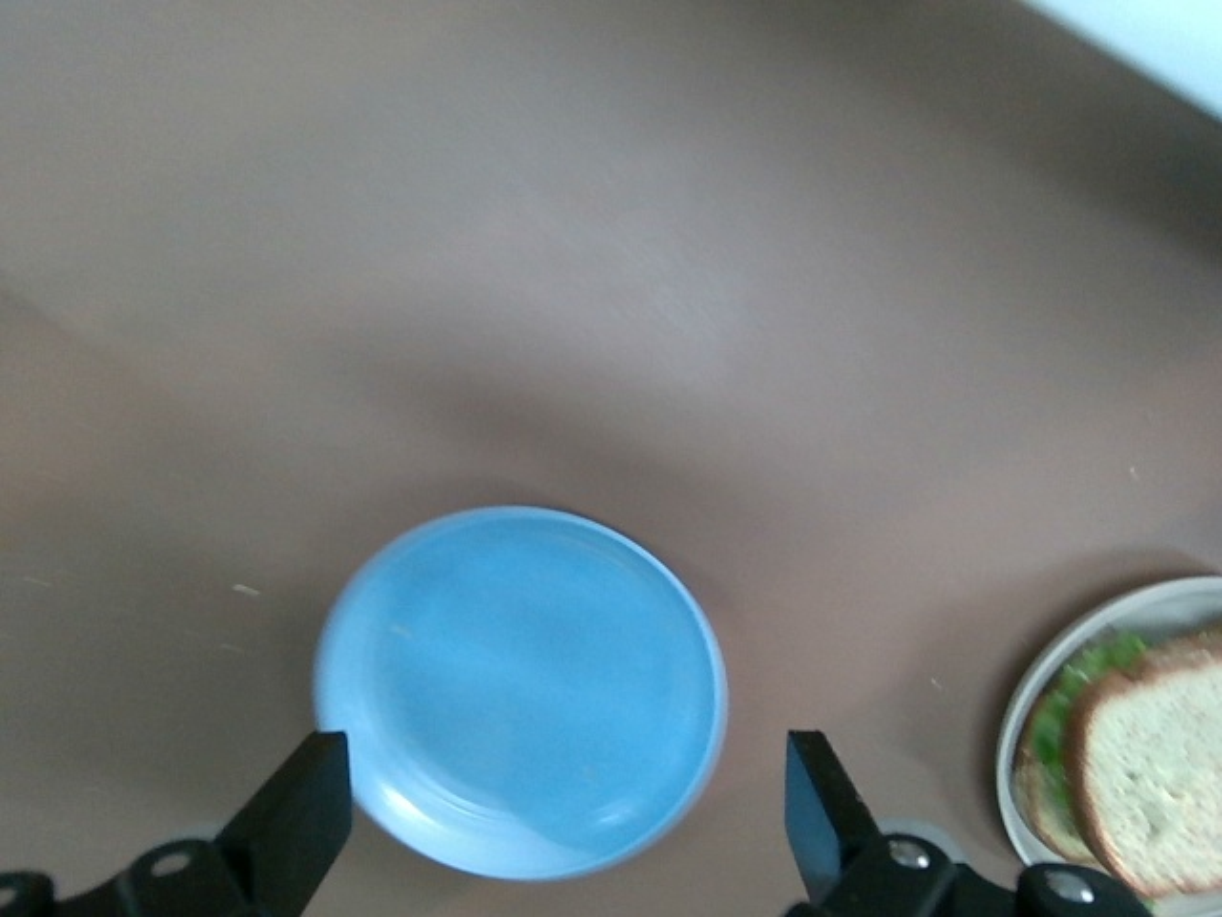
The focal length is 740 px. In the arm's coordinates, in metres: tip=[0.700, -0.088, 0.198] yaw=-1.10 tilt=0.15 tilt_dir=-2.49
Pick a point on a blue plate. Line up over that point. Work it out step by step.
Blue plate: pixel (516, 669)
Where the gripper would land: (585, 494)
Error right in the picture ≈ -0.039 m
Error up in the picture ≈ -0.091 m
Picture right, in the arm's axes = (cos(yaw), sin(yaw)) = (cos(-1.10), sin(-1.10)) = (0.454, -0.891)
Picture up, in the arm's axes = (-sin(yaw), cos(yaw)) = (0.891, 0.454)
Move = error right × picture right + error up × picture up = -0.039 × (0.454, -0.891) + (-0.091) × (0.891, 0.454) = (-0.099, -0.007) m
Target = tip + move = (0.700, -0.088) + (-0.099, -0.007) = (0.601, -0.095) m
Distance to move = √((-0.099)² + (-0.007)²) = 0.099 m
Lined up before the move (within 0.02 m)? 0.099 ≥ 0.02, so no
